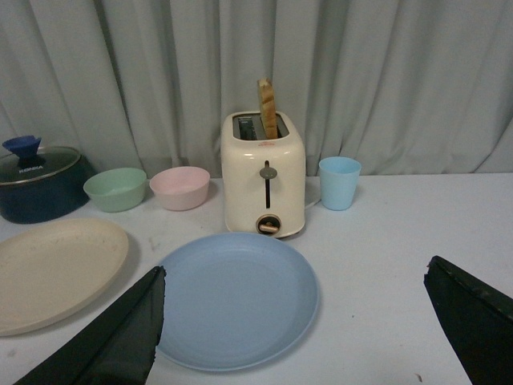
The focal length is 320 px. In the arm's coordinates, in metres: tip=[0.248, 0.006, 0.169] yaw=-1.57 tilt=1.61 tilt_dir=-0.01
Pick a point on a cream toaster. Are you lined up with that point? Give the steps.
Cream toaster: pixel (264, 172)
Going straight down, the gripper lands: below the picture
Gap right in the picture ≈ 0.000 m
Gap up in the picture ≈ 0.331 m
Picture right, in the arm's axes = (cos(yaw), sin(yaw)) = (cos(-1.57), sin(-1.57)) = (0.001, -1.000)
Picture up, in the arm's axes = (-sin(yaw), cos(yaw)) = (1.000, 0.001)
Move = gap right × picture right + gap up × picture up = 0.000 × (0.001, -1.000) + 0.331 × (1.000, 0.001) = (0.331, 0.000) m
Goal = tip + move = (0.248, 0.006) + (0.331, 0.000) = (0.579, 0.006) m
Distance to move = √(0.331² + 0.000²) = 0.331 m
Lined up (within 0.02 m)? 0.331 ≥ 0.02, so no
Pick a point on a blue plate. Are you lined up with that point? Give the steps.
Blue plate: pixel (241, 302)
Going straight down, the gripper lands: below the picture
Gap right in the picture ≈ -0.035 m
Gap up in the picture ≈ 0.223 m
Picture right, in the arm's axes = (cos(yaw), sin(yaw)) = (cos(-1.57), sin(-1.57)) = (0.001, -1.000)
Picture up, in the arm's axes = (-sin(yaw), cos(yaw)) = (1.000, 0.001)
Move = gap right × picture right + gap up × picture up = -0.035 × (0.001, -1.000) + 0.223 × (1.000, 0.001) = (0.223, 0.035) m
Goal = tip + move = (0.248, 0.006) + (0.223, 0.035) = (0.471, 0.041) m
Distance to move = √(0.223² + 0.035²) = 0.226 m
Lined up (within 0.02 m)? 0.226 ≥ 0.02, so no
